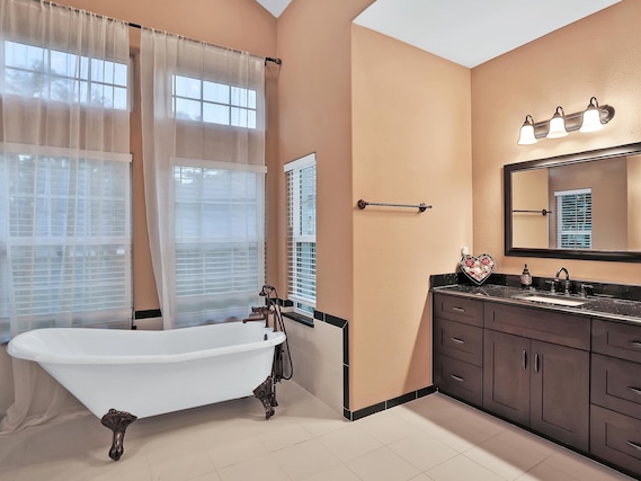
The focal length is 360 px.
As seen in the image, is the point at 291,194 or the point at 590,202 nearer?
the point at 590,202

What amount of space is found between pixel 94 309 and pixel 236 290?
106 centimetres

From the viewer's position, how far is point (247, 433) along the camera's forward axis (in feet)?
7.99

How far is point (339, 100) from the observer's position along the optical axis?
269 cm

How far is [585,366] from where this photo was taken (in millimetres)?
2032

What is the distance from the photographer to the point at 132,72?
3.00 metres

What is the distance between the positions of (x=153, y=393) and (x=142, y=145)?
189 cm

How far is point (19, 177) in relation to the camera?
8.33 ft

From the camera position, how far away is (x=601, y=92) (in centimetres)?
243

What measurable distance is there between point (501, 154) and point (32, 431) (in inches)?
160

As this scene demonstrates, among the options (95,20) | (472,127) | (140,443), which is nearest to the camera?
(140,443)

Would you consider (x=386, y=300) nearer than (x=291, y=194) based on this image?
Yes

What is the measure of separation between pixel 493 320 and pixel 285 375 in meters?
1.90

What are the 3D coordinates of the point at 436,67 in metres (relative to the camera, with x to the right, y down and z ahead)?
(0.98, -1.46, 3.03)

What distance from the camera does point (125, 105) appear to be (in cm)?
285

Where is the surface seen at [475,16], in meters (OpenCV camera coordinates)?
(1.09, -1.57, 2.51)

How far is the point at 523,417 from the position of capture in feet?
7.73

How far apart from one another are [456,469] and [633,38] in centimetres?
286

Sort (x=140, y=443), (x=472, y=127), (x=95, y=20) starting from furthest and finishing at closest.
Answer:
1. (x=472, y=127)
2. (x=95, y=20)
3. (x=140, y=443)

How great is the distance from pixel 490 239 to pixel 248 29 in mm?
2964

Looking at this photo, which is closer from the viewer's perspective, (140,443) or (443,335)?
(140,443)

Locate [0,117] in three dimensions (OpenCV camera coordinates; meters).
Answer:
(-2.15, -0.83, 2.50)

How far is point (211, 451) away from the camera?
2.24 m
